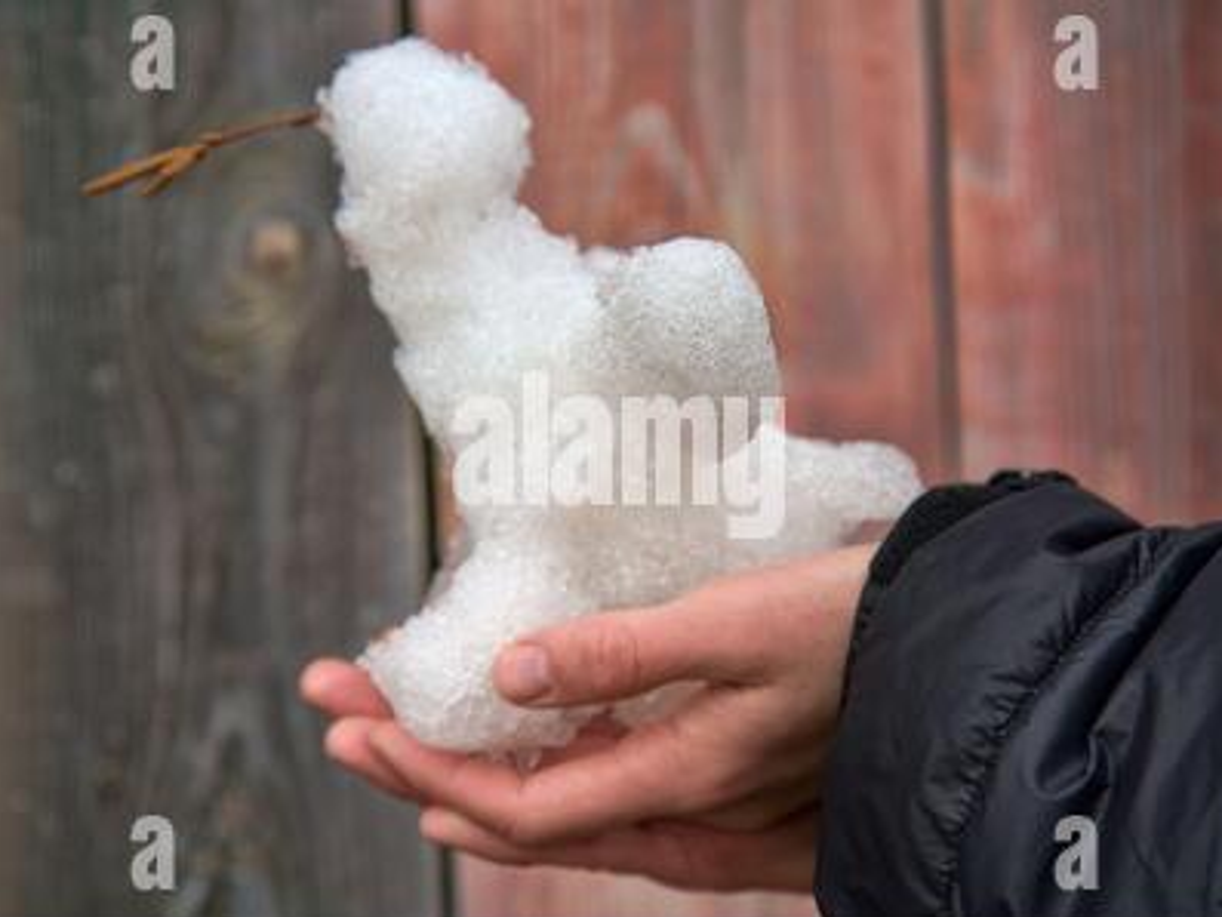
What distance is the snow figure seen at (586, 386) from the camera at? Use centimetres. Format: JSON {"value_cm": 74.8}
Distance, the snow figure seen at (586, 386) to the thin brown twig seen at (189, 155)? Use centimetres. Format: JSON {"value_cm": 14.0}
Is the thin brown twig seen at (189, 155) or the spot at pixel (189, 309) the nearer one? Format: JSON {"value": "thin brown twig seen at (189, 155)"}
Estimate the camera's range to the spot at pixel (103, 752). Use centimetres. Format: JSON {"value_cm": 97.2}
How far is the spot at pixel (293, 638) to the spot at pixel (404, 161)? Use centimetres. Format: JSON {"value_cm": 26.5}
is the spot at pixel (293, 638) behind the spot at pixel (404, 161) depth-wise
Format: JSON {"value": true}
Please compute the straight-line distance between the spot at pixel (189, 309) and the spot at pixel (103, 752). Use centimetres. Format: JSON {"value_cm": 17.5}
